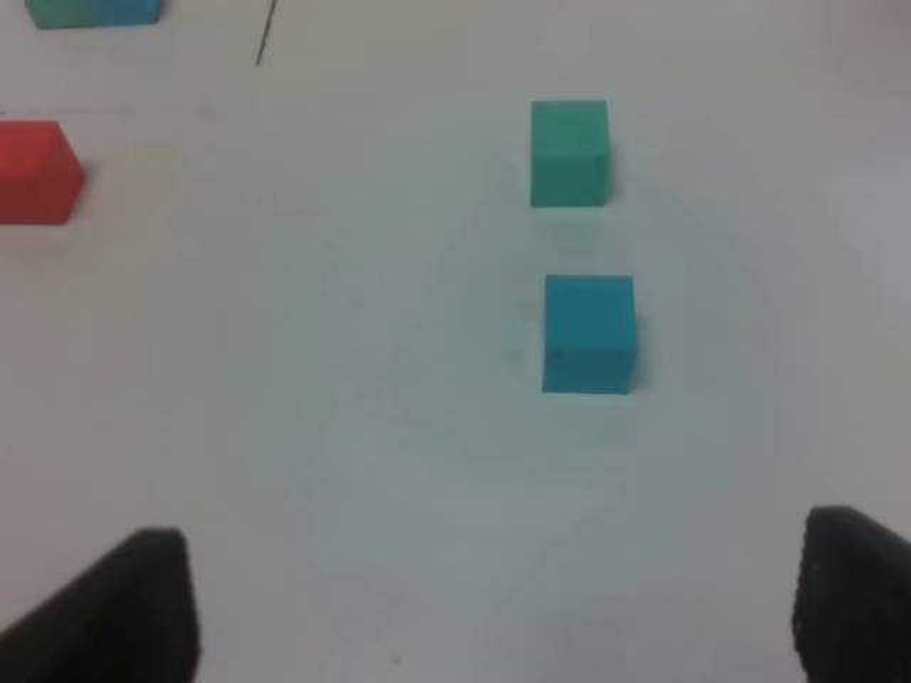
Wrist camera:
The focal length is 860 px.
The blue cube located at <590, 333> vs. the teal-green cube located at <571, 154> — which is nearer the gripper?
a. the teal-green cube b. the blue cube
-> b
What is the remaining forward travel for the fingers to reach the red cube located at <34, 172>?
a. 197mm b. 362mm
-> b
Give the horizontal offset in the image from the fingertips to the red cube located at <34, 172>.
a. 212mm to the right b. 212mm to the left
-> b
